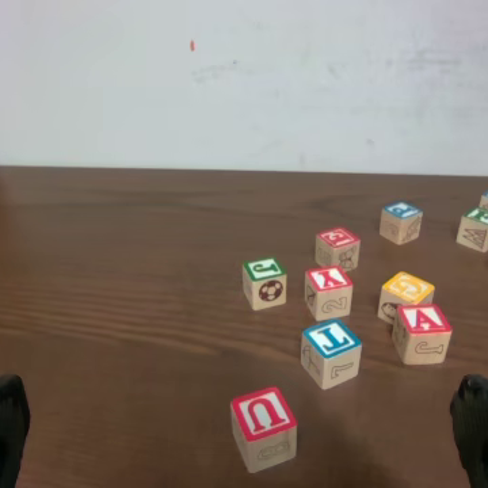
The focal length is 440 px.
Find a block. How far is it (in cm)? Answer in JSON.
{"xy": [262, 415], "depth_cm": 25.0}
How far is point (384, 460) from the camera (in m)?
0.253
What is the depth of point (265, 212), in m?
0.521
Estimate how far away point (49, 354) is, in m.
0.340
